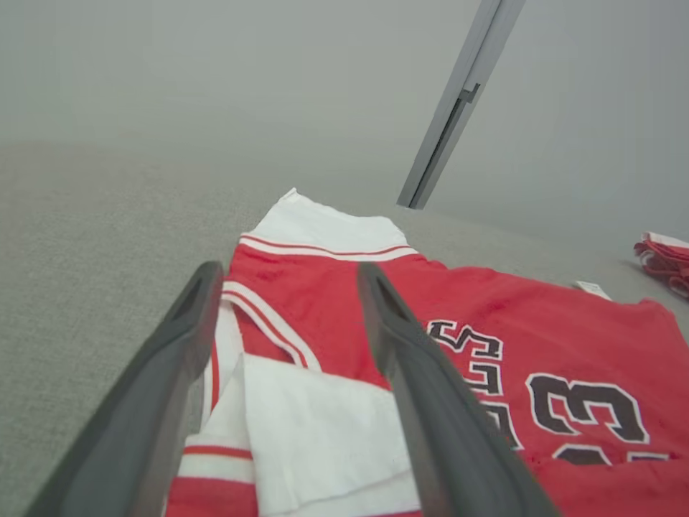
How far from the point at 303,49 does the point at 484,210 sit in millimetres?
513

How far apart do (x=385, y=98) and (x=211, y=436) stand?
2.154ft

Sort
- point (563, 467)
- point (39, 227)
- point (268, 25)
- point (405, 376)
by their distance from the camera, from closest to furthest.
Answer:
point (405, 376) < point (563, 467) < point (39, 227) < point (268, 25)

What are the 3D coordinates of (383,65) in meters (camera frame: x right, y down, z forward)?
(0.071, -0.352, 0.635)

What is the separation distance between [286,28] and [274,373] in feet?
2.044

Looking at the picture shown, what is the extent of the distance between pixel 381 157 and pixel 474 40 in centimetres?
25.5

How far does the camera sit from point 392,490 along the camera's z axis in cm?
15.9

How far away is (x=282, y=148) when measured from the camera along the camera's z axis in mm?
712

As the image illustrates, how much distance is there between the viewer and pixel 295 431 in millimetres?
165

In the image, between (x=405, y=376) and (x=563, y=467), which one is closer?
(x=405, y=376)

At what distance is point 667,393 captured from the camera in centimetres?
27.9

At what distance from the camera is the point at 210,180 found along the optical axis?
39.3cm

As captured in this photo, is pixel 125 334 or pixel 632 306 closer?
pixel 125 334

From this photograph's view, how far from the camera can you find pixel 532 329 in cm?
29.7

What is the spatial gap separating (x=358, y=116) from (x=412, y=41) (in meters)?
0.155

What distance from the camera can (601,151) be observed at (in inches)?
29.61

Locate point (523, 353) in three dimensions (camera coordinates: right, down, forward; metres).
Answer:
(0.130, 0.069, 0.274)

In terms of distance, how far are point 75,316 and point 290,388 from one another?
14.1 cm

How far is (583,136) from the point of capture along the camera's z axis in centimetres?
73.1

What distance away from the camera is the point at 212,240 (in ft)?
0.954

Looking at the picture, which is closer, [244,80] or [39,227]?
[39,227]

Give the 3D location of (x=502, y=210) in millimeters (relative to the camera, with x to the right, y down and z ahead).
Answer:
(352, -111, 825)

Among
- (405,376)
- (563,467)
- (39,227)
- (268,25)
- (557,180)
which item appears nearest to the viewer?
(405,376)
